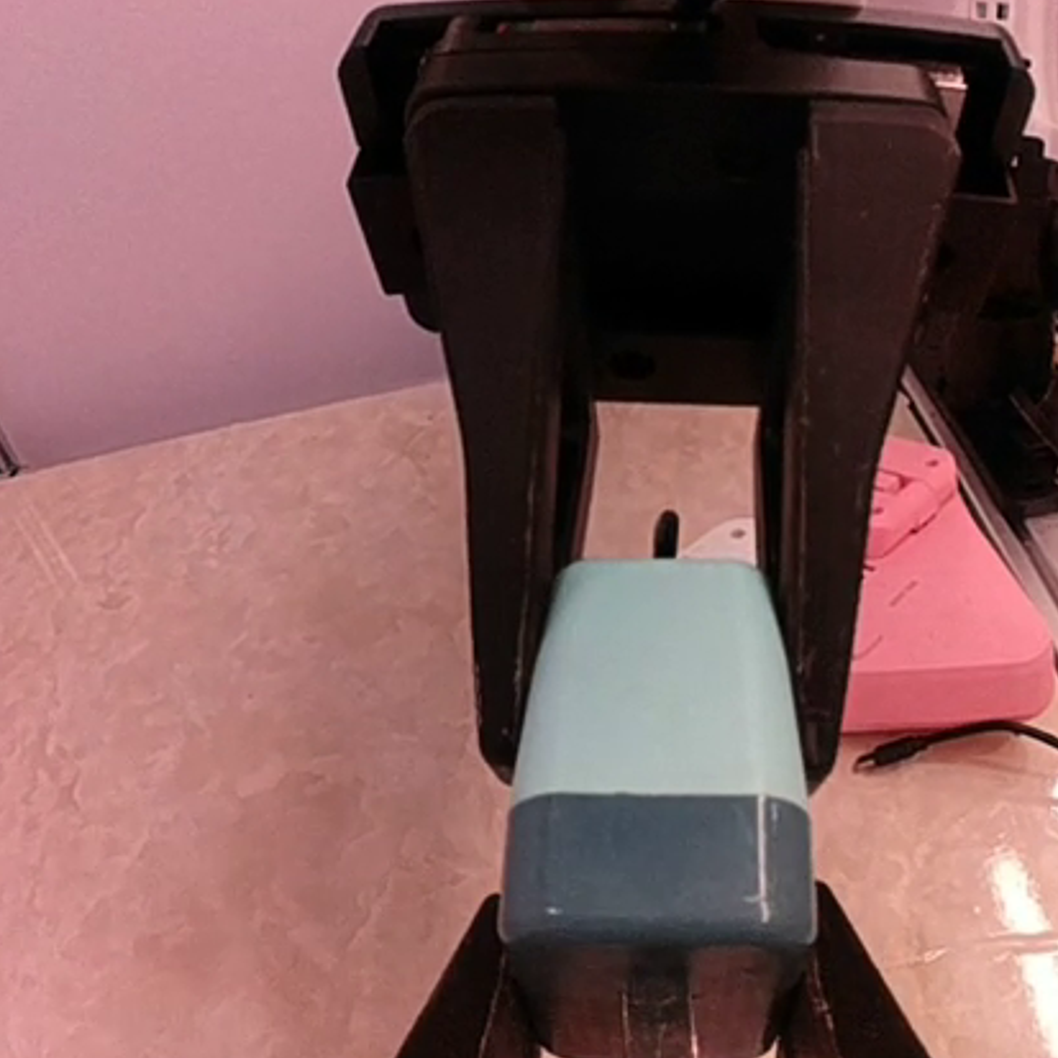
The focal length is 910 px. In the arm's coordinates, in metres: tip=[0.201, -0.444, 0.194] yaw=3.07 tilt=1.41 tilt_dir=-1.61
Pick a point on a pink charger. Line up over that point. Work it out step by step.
Pink charger: at (954, 644)
Going straight down, the gripper lands at: (651, 926)
Gap right in the image ≈ 0.084 m
Gap up in the image ≈ 0.160 m
Image right, in the arm's axes = (cos(yaw), sin(yaw)) = (cos(3.07), sin(3.07)) = (-0.997, 0.072)
Image up, in the arm's axes = (-sin(yaw), cos(yaw)) = (-0.072, -0.997)
Move = gap right · image right + gap up · image up = 0.084 · (-0.997, 0.072) + 0.160 · (-0.072, -0.997) = (-0.095, -0.153) m
Goal = tip + move = (0.201, -0.444) + (-0.095, -0.153) = (0.106, -0.597) m
Distance to move = √((-0.095)² + (-0.153)²) = 0.180 m
Lined up to begin with (within 0.02 m)? 0.180 ≥ 0.02, so no
